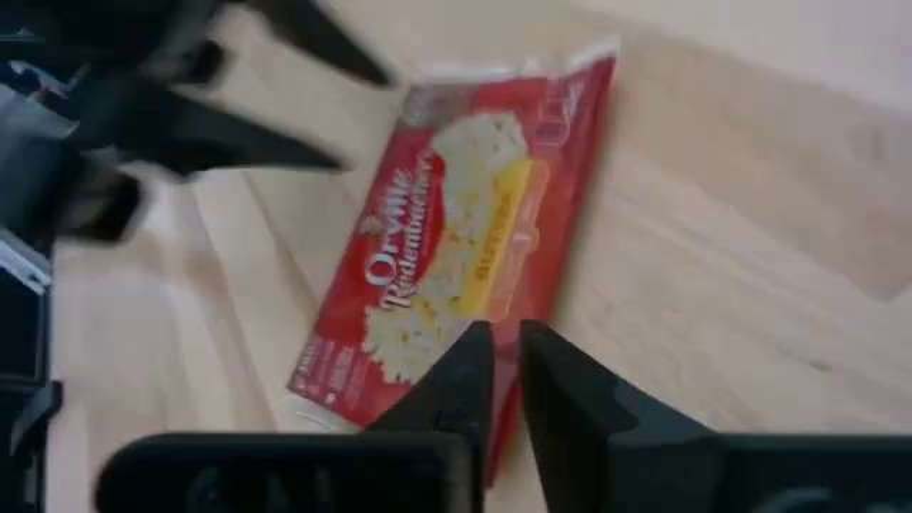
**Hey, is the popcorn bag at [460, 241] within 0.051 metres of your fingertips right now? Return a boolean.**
False

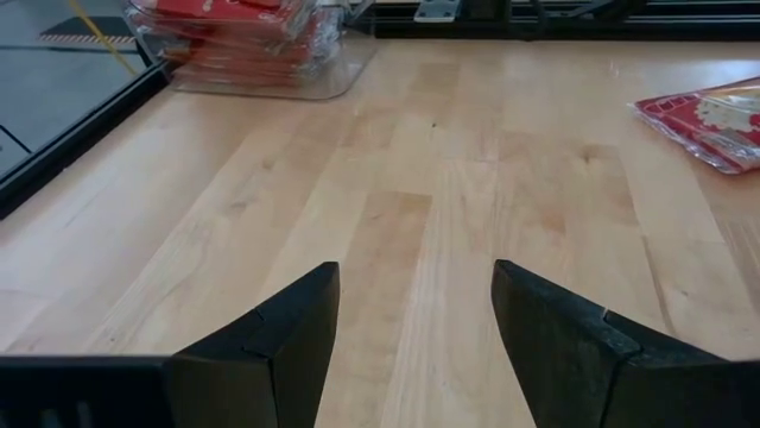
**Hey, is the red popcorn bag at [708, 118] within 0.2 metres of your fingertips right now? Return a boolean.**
False

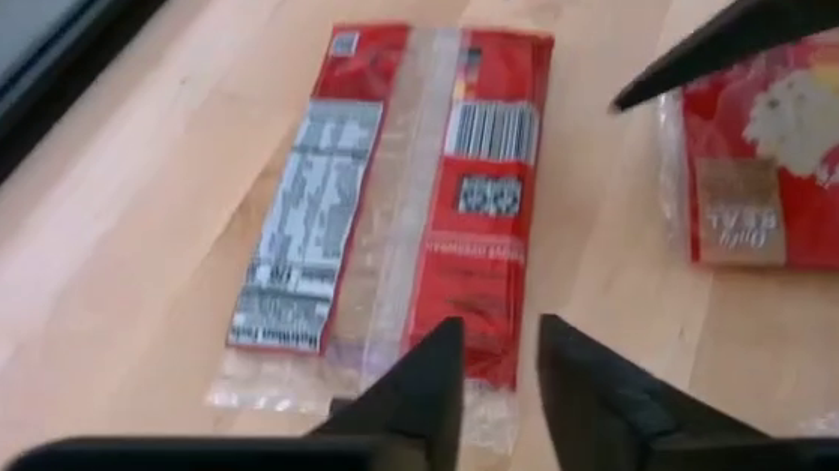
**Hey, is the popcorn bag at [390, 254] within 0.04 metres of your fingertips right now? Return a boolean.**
False

